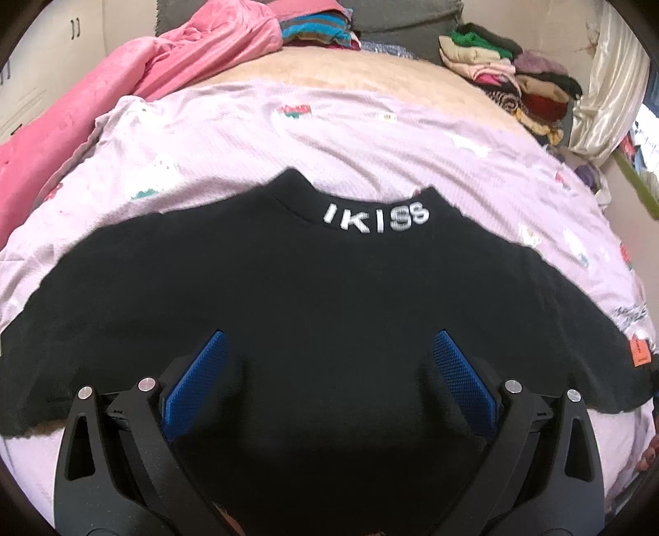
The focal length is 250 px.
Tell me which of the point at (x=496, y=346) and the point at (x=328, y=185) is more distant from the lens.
The point at (x=328, y=185).
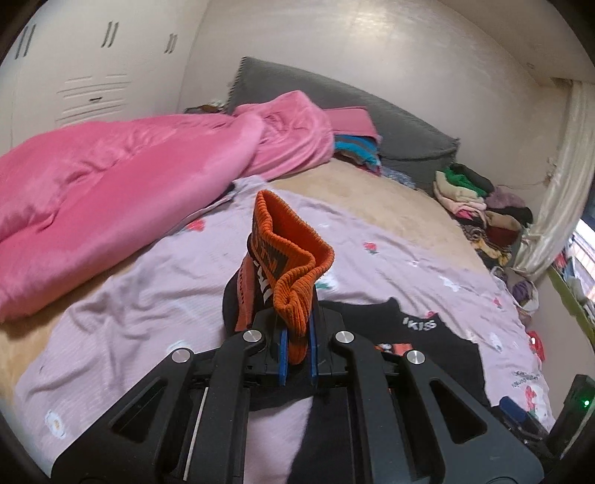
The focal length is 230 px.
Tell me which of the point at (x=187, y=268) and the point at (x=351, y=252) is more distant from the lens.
The point at (x=351, y=252).
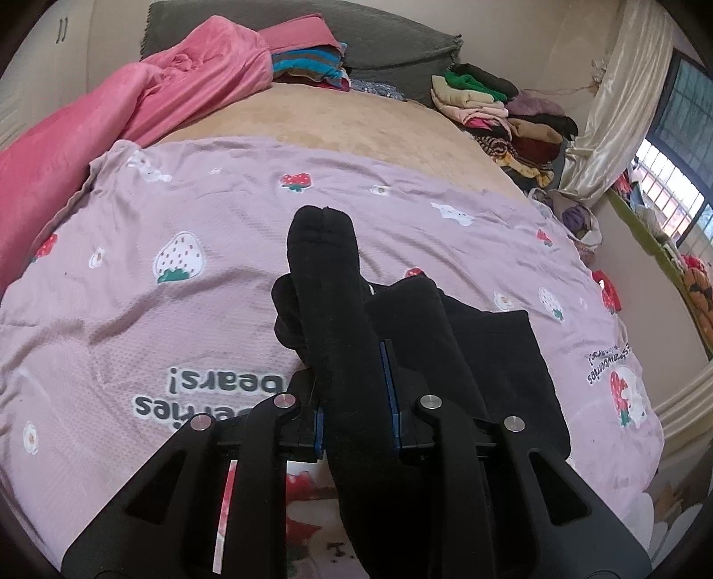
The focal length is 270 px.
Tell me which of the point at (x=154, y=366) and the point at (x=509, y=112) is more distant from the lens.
The point at (x=509, y=112).
